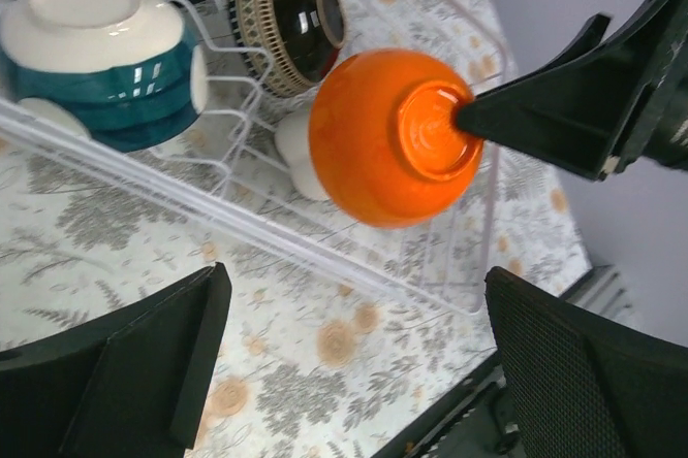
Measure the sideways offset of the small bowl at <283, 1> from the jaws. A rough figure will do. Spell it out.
Left five centimetres
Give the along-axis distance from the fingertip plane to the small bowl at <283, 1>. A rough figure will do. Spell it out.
Twenty-five centimetres
